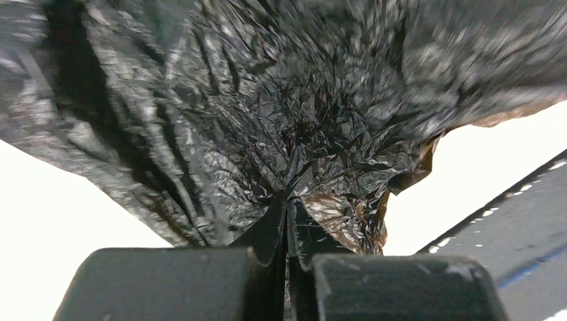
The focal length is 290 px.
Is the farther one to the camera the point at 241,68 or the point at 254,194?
the point at 254,194

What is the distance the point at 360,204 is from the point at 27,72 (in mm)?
181

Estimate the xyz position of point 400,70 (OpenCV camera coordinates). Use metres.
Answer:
(0.060, -0.049, 0.155)

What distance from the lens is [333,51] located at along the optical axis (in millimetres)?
154

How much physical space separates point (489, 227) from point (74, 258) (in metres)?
0.252

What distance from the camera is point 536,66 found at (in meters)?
0.147

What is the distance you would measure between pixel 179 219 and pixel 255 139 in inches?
2.78

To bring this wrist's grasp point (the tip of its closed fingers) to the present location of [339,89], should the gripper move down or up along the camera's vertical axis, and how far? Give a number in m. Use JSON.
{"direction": "up", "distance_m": 0.059}

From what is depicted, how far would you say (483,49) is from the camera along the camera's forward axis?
14.5cm

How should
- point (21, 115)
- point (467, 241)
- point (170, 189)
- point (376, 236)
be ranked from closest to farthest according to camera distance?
point (21, 115)
point (170, 189)
point (376, 236)
point (467, 241)

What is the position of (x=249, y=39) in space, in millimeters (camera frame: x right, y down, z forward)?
(-20, -63, 150)

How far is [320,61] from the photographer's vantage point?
156mm

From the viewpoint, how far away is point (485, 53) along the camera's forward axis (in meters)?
0.146

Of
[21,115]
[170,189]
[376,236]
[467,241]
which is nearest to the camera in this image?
[21,115]

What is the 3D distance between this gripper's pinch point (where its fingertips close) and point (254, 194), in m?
0.036

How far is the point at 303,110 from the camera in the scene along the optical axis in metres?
0.164

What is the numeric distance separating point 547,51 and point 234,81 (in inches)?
6.32

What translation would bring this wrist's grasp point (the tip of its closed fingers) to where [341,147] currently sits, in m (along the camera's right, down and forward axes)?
(0.031, -0.027, 0.020)

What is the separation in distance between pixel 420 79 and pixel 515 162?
10.5cm

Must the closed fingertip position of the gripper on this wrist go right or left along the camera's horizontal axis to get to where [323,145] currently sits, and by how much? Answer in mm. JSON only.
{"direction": "right", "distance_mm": 20}

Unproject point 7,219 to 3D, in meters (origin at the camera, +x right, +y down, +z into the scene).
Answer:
(-0.211, 0.044, 0.215)

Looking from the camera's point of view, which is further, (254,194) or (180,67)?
(254,194)

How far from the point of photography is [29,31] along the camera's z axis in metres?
0.124

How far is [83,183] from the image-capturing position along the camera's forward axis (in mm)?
205

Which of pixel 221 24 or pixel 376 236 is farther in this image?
pixel 376 236

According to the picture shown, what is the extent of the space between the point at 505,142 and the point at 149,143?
0.228m

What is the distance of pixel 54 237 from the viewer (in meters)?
0.220
